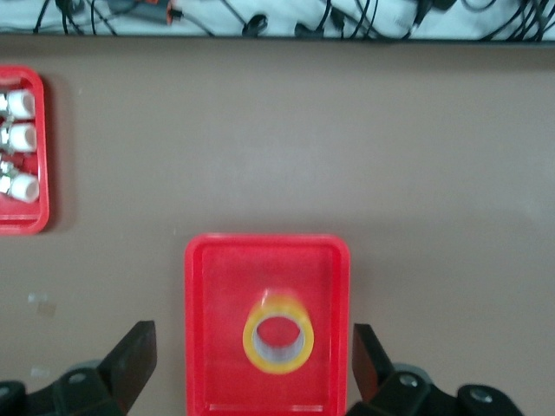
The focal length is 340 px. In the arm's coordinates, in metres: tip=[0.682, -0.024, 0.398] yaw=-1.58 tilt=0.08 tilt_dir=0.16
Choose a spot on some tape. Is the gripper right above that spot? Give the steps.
Tape: at (274, 360)
Going straight down, the gripper lands at: (274, 237)
Gap right in the image ≈ -0.002 m
Gap up in the image ≈ -0.195 m
Image right, in the arm's axes = (cos(yaw), sin(yaw)) = (cos(-1.58), sin(-1.58)) = (-0.009, -1.000)
Image up, in the arm's axes = (-sin(yaw), cos(yaw)) = (1.000, -0.009)
Move = gap right × image right + gap up × image up = -0.002 × (-0.009, -1.000) + (-0.195) × (1.000, -0.009) = (-0.195, 0.004) m
Goal = tip + move = (0.682, -0.024) + (-0.195, 0.004) = (0.487, -0.020) m
Distance to move = √((-0.195)² + 0.004²) = 0.195 m
Lined up (within 0.02 m)? 0.195 ≥ 0.02, so no
